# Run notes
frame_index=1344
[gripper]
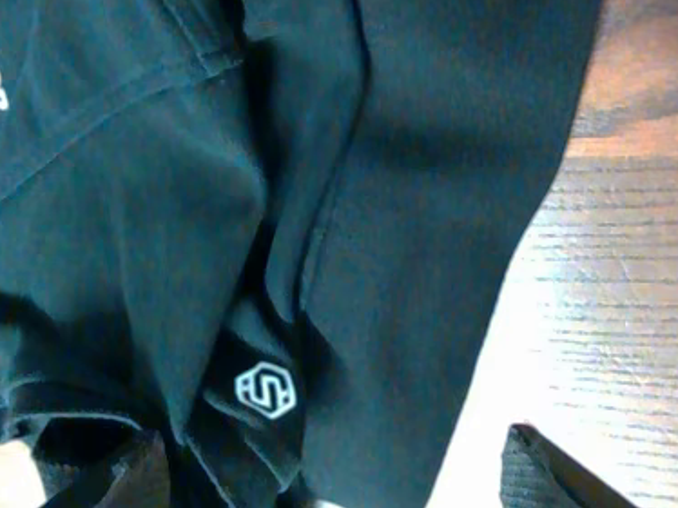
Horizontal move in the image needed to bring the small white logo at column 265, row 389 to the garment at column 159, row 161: left.
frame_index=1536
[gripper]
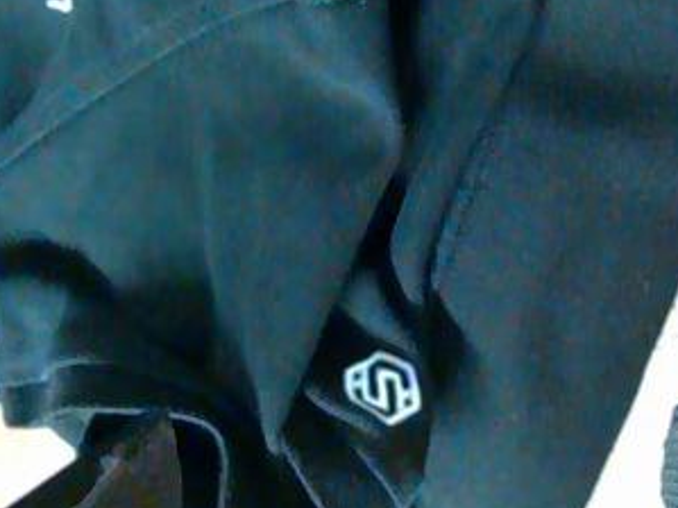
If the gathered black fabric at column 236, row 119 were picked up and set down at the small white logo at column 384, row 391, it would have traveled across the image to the right.
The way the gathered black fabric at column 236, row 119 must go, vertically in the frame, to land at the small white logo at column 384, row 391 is down.
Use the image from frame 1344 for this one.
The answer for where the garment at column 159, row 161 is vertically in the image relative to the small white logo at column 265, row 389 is up.
